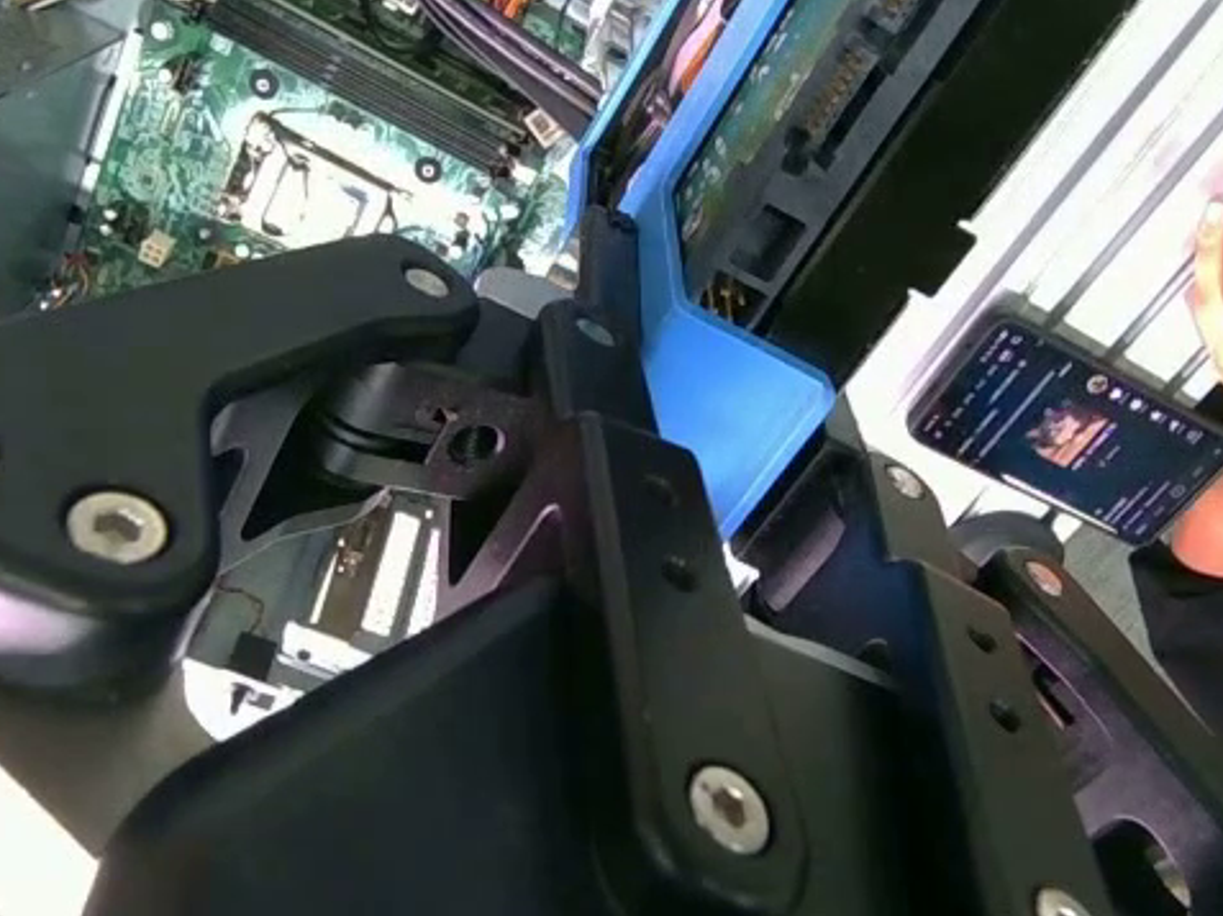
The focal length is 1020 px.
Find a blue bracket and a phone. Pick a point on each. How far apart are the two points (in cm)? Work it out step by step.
Blue bracket: at (737, 398), depth: about 12.8 cm
Phone: at (1026, 411), depth: about 50.2 cm
Gap across the image: about 18.8 cm
Depth gap = 50.2 - 12.8 = 37.4 cm
Distance = sqrt(gap across the image^2 + depth gap^2) = sqrt(18.8^2 + 37.4^2) = 41.9 cm
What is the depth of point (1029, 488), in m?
0.527
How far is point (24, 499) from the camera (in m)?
0.064
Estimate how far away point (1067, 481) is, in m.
0.524
